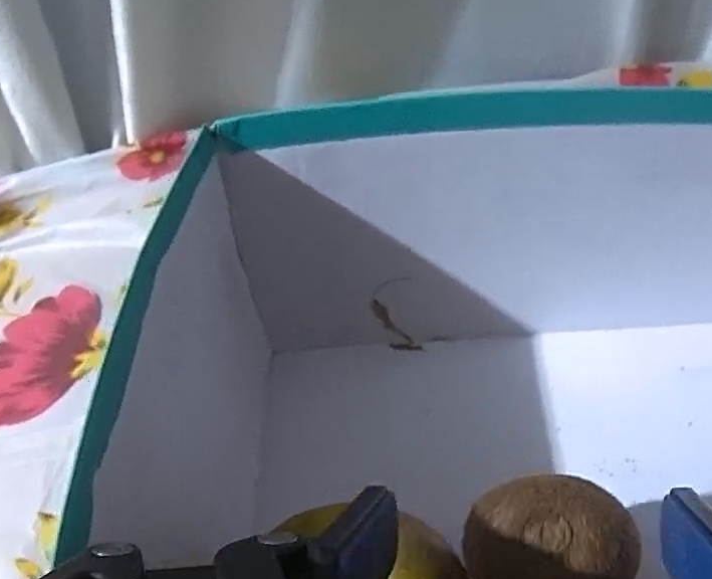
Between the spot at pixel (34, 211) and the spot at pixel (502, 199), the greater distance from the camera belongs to the spot at pixel (34, 211).
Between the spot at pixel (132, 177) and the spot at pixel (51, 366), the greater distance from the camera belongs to the spot at pixel (132, 177).
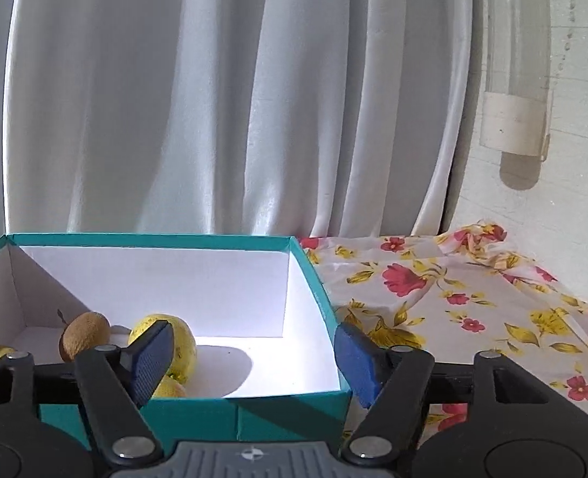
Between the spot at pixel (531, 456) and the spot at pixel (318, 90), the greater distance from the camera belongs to the spot at pixel (318, 90).
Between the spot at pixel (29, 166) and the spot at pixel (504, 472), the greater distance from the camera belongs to the spot at pixel (29, 166).
